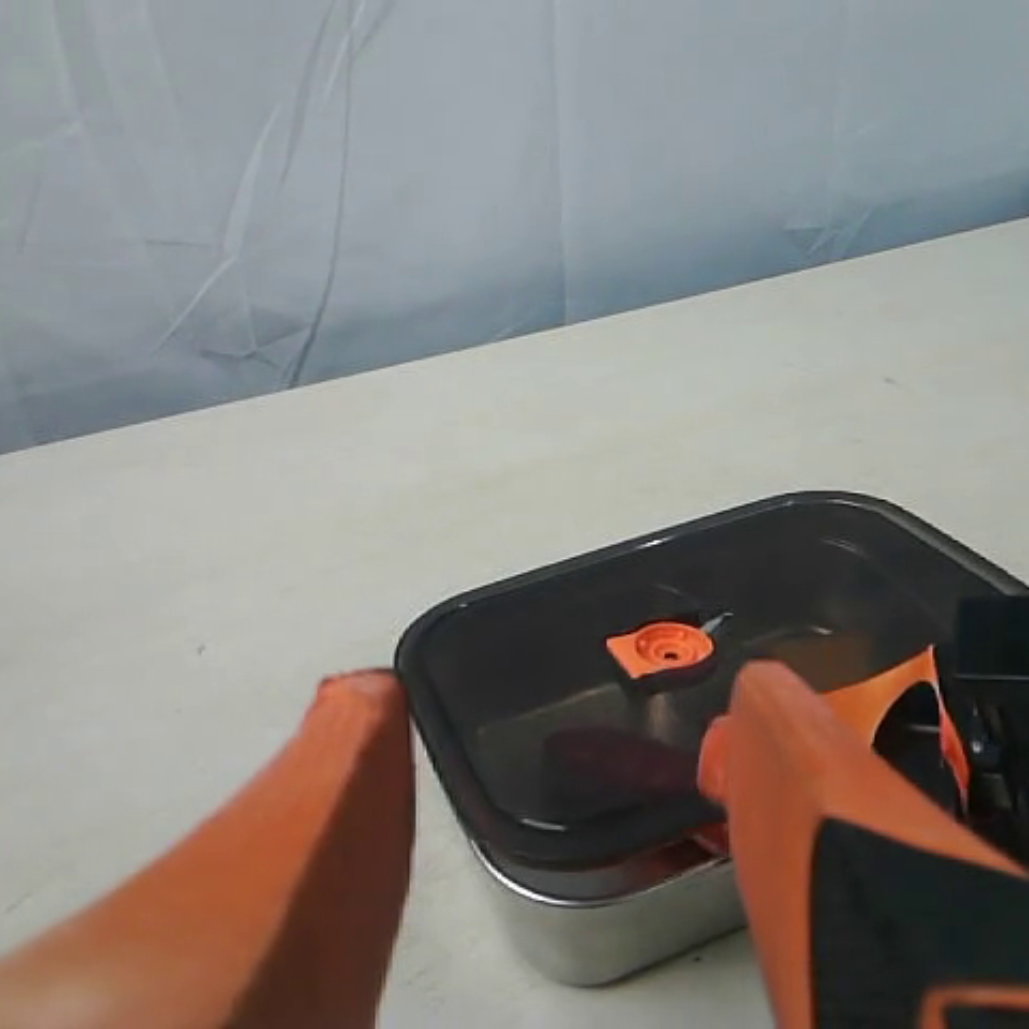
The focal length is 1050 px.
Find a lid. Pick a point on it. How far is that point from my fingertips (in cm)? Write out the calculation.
Where the fingertips would meet: pixel (573, 747), depth ≈ 12.0 cm
Lid: pixel (522, 676), depth ≈ 42.6 cm
Ahead = object depth - fingertip depth = 42.6 - 12.0 = 30.6 cm
Right of the fingertips ≈ -1.7 cm
Down from the fingertips ≈ 5.3 cm
Straight-line distance = √(ahead² + right² + down²) = √(30.6² + (-1.7)² + 5.3²) = 31.1 cm
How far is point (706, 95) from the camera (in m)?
0.819
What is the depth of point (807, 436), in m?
0.661
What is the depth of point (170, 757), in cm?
45.3
